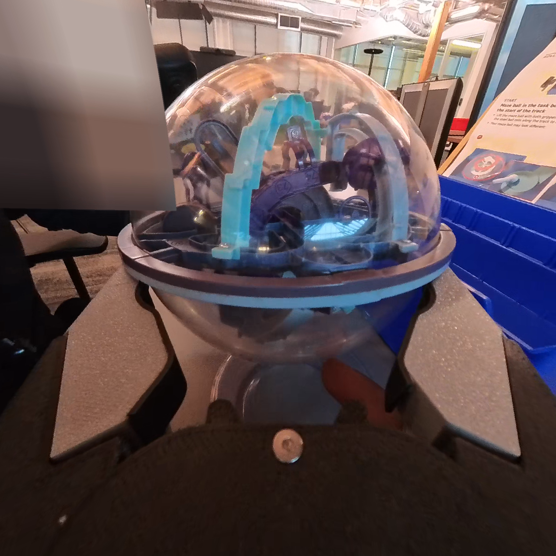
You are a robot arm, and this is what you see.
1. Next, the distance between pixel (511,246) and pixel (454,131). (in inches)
121.5 inches
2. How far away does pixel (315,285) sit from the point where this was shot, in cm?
7.3 centimeters
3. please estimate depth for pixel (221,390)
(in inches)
7.7 inches
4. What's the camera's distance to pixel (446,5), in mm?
4507 millimeters
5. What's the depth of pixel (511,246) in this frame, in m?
0.286 meters
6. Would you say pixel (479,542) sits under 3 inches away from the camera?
yep
